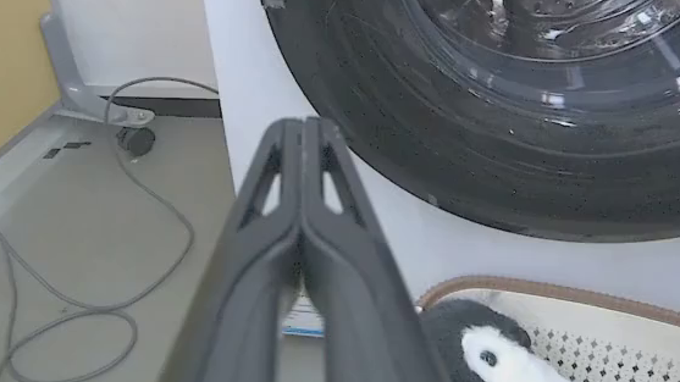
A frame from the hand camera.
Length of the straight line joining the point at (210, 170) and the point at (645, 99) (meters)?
approx. 0.757 m

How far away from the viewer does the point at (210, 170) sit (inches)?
approx. 42.2 in

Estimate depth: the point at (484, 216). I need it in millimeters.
approx. 525 mm

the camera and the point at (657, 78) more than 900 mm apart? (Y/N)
N

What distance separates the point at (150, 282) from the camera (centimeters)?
approx. 85.9 cm

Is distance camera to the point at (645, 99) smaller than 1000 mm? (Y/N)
Y

